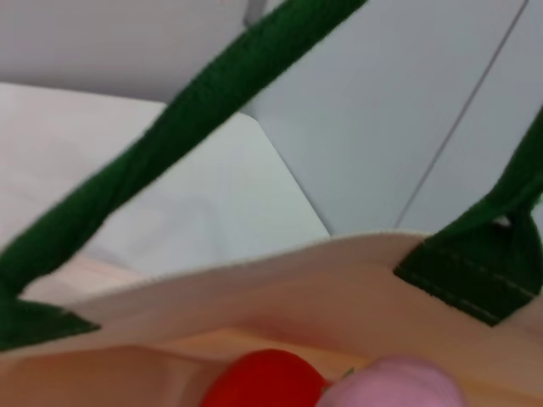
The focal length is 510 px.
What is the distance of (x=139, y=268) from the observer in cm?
36.8

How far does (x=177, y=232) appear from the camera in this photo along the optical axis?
41.2 cm

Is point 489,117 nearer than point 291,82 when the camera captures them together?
Yes

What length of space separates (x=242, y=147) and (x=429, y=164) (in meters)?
0.217

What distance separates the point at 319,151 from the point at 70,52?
0.294 m

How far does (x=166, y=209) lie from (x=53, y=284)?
12.2cm

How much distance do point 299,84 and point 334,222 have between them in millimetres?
164

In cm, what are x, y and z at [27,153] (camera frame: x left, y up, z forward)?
(20.9, 4.3, 43.4)

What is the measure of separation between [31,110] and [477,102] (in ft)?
1.295

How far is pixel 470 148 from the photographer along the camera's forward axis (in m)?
0.386

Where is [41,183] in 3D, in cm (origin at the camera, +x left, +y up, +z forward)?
(18.6, 1.7, 40.8)

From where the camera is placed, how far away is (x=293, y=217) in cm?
48.4

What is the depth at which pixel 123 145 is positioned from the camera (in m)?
0.489

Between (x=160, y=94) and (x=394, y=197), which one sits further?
(x=160, y=94)

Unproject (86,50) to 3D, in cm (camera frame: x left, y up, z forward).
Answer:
(21.0, 17.1, 57.3)

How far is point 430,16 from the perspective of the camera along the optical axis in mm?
413

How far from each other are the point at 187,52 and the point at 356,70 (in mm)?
239

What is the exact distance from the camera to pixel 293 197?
514 mm

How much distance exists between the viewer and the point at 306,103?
0.555 m

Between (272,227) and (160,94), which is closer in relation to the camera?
(272,227)

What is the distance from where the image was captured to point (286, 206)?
0.497 meters
